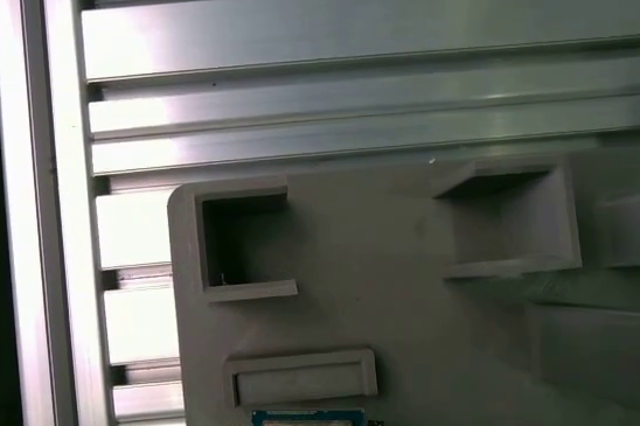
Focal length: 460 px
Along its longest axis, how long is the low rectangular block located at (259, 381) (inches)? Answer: 2.2 inches.
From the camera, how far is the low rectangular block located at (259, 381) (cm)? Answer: 17.6 centimeters.
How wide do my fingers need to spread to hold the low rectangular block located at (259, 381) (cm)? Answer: 1.7 centimeters.
